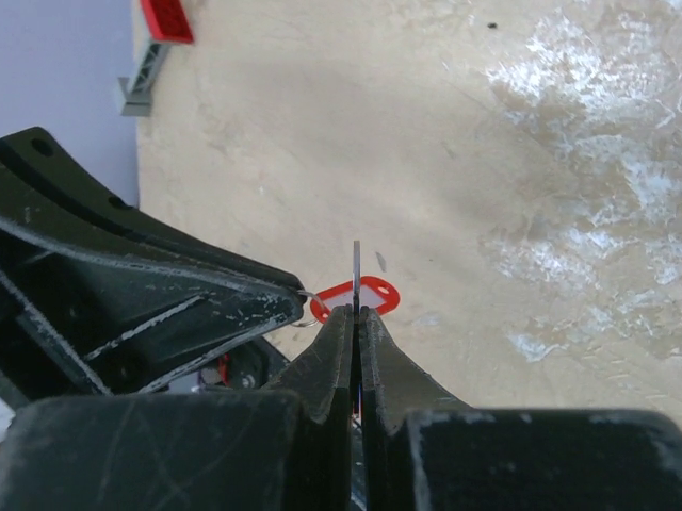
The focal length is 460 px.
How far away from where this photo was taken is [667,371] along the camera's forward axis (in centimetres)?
19.6

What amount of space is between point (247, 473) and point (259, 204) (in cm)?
39.8

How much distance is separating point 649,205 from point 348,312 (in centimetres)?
14.6

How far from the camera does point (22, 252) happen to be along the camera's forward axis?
0.159m

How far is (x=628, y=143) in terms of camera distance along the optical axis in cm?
19.2

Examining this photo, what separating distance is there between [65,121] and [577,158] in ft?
2.020

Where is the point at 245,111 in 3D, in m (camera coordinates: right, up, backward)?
(-0.082, 0.125, -0.406)

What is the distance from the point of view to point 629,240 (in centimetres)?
19.8

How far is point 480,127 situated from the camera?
0.243 m

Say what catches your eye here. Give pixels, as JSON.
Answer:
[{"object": "red plastic tag", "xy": [383, 297]}, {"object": "thin silvery keyring", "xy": [312, 296]}]

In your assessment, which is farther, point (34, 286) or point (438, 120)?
point (438, 120)

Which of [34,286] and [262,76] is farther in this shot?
[262,76]

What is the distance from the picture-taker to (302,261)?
1.263 ft

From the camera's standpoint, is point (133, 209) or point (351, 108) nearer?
point (133, 209)

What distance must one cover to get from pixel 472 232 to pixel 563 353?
0.080m

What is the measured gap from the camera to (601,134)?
0.199m

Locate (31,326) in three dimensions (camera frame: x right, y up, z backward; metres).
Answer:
(-0.105, -0.024, -0.160)

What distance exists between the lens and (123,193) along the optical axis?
685 millimetres
